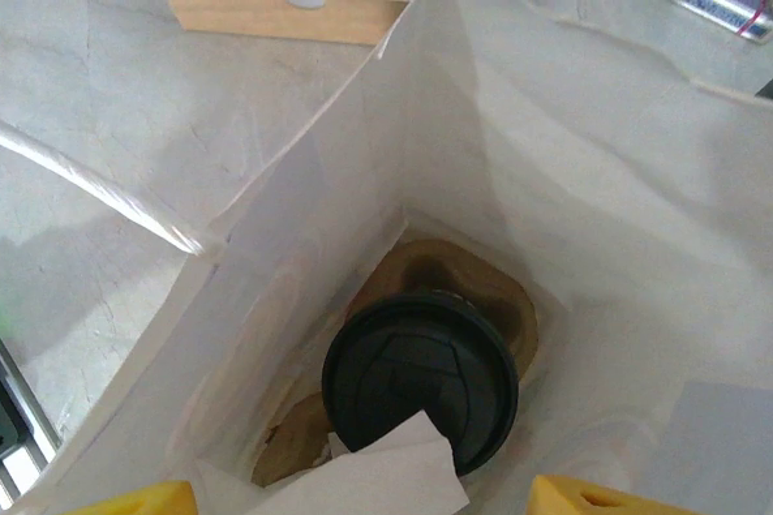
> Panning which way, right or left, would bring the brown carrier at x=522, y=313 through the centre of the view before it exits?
right
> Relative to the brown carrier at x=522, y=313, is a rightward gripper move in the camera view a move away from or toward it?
toward
